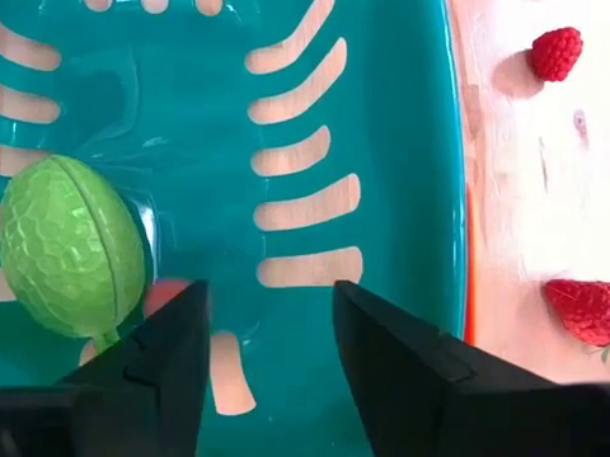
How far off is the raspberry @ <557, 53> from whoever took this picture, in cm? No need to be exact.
22cm
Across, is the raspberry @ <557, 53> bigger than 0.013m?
yes
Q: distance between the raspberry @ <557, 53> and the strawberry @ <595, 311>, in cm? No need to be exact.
14cm
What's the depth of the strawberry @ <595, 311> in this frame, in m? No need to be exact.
0.19m
